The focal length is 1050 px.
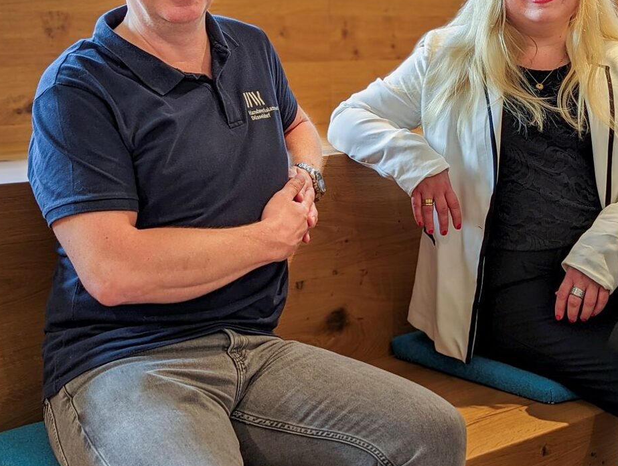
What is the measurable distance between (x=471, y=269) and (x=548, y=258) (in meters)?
0.15

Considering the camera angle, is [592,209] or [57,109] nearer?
[57,109]

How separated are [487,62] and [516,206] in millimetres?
286

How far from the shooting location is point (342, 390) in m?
1.55

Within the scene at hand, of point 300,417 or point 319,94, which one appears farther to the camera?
point 319,94

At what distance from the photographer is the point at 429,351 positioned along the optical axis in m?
2.14

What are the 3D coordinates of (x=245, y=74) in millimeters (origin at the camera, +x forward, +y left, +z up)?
(1695, 103, 258)

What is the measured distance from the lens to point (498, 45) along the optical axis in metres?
2.04

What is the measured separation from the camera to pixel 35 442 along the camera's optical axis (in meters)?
1.68

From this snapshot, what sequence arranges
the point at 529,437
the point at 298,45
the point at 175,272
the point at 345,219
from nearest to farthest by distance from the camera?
the point at 175,272
the point at 529,437
the point at 345,219
the point at 298,45

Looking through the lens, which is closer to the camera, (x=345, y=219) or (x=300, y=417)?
(x=300, y=417)

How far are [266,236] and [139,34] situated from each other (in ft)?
1.22

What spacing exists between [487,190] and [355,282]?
1.20ft

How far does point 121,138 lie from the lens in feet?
4.93

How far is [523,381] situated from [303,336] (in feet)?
1.45

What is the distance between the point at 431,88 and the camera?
2.10 meters

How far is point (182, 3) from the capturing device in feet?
5.19

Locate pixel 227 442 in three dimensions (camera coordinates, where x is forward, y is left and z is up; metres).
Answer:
(1.43, 0.11, -0.28)

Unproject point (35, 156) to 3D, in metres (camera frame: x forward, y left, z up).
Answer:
(1.51, 0.39, 0.11)

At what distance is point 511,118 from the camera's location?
2004mm

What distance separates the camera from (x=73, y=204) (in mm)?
1432

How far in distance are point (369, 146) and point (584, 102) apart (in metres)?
0.42

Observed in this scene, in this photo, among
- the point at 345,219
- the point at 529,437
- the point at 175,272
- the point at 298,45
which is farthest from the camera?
the point at 298,45
